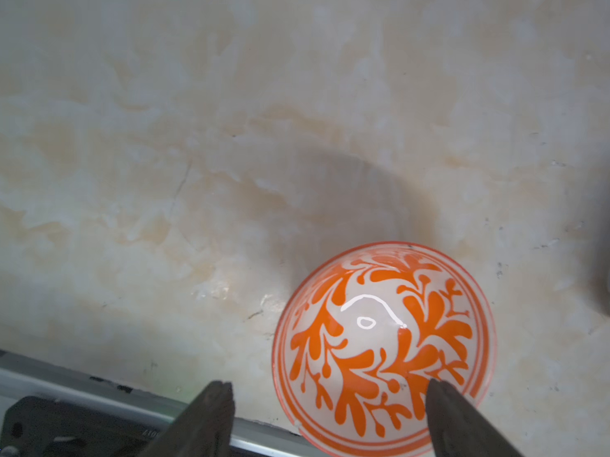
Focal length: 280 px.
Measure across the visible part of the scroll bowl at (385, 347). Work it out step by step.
Physical size ~ 10.9 cm
Edges: (298, 430), (465, 270)
Size in pixels = sqrt((465 - 298)**2 + (430 - 270)**2) = 231 px
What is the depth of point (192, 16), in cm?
15.8
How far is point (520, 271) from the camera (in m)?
0.20
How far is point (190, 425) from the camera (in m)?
0.07
